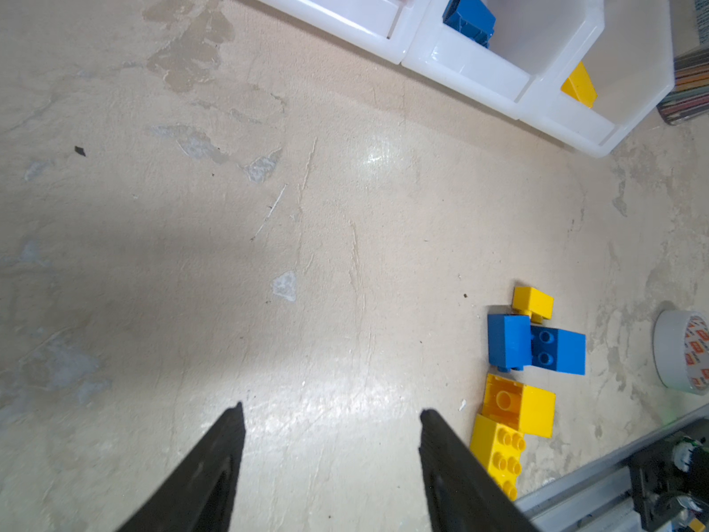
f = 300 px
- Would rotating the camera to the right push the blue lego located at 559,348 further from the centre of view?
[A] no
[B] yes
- A
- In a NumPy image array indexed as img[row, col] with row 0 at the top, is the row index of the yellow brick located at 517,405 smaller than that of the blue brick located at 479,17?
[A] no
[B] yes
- A
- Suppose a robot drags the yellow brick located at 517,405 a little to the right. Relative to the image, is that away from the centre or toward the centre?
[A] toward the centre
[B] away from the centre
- B
